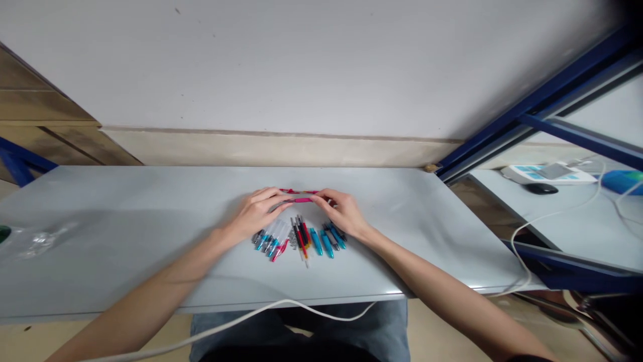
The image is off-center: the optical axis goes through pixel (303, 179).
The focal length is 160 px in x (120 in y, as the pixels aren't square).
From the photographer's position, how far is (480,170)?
1.856 feet

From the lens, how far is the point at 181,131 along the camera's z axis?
386 millimetres

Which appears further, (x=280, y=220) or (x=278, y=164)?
(x=278, y=164)

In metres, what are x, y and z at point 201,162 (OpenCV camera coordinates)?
(-0.286, -0.065, 0.448)

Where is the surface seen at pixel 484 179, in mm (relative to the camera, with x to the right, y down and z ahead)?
(635, -3, 557)

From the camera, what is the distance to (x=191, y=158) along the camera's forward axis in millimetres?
437

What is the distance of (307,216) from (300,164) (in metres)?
0.206

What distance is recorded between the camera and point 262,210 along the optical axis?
0.273 metres

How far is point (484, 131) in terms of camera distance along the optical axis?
1.279 ft

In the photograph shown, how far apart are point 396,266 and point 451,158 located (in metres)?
0.436

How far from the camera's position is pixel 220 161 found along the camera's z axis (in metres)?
0.445

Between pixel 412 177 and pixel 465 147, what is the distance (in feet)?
0.532

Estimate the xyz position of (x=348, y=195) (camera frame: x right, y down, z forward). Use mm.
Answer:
(85, 37, 296)

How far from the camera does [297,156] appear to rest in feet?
1.472

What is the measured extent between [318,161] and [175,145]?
380mm

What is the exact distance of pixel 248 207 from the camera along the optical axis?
0.897 feet

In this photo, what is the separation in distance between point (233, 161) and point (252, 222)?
26.4 cm

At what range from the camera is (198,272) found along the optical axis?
0.797 ft

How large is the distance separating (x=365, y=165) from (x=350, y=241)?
30.0 cm
